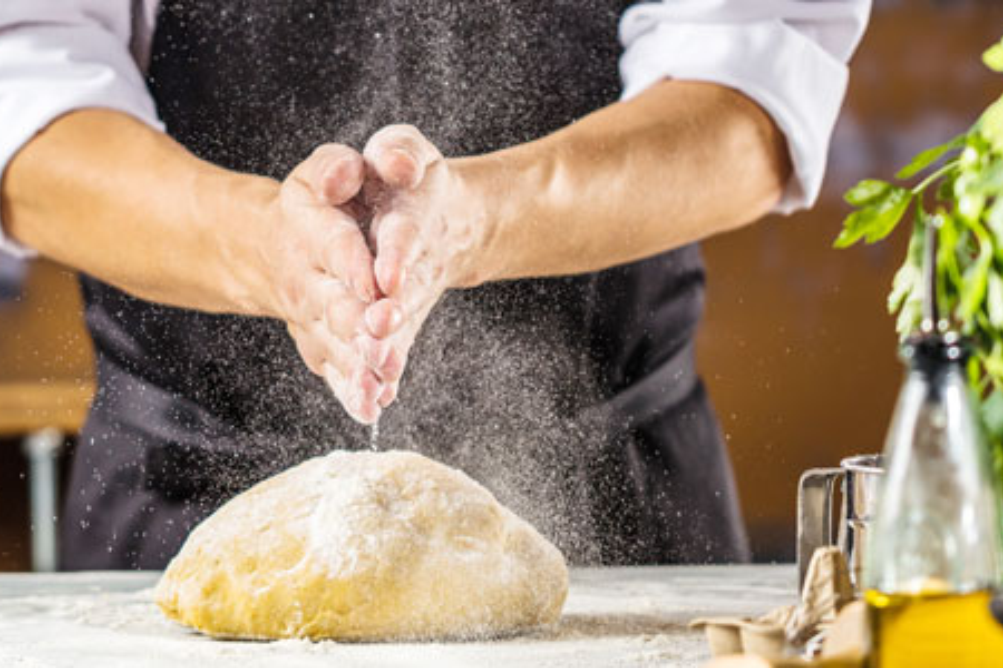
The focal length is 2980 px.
What is the length of the raw dough at its widest or tallest, whichever is longer?

roughly 0.24 m

Need depth of the raw dough from the camera.

roughly 1.80 m

